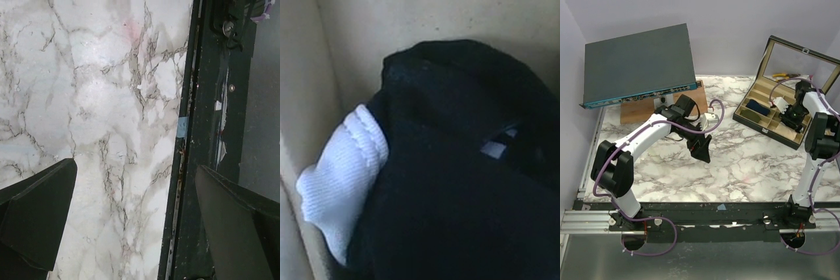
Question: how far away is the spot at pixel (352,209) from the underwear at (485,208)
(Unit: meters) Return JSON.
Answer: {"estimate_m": 0.025}

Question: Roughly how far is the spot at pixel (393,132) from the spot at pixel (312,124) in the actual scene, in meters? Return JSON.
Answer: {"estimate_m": 0.016}

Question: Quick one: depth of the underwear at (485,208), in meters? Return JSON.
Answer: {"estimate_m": 0.097}

